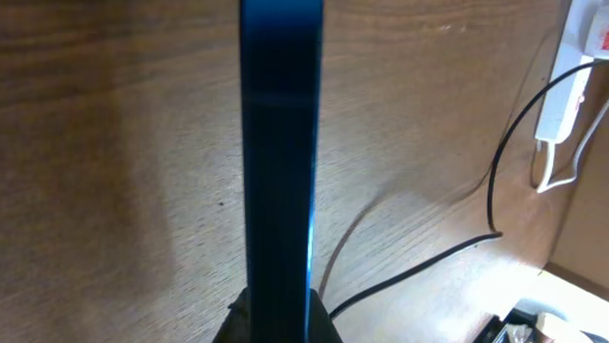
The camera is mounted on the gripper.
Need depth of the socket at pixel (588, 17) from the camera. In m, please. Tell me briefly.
The depth of the socket at pixel (588, 17) is 0.406 meters.
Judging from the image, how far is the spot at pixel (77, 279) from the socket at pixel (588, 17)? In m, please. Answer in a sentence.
The spot at pixel (77, 279) and the socket at pixel (588, 17) are 0.503 meters apart.
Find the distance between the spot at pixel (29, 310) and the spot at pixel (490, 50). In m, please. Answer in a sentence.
The direct distance between the spot at pixel (29, 310) and the spot at pixel (490, 50) works out to 0.338 meters.
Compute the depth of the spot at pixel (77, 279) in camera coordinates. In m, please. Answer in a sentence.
The distance between the lens and the spot at pixel (77, 279) is 0.135 meters.
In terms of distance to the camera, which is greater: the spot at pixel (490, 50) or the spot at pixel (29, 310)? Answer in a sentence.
When the spot at pixel (490, 50) and the spot at pixel (29, 310) are compared by camera distance, the farther is the spot at pixel (490, 50).
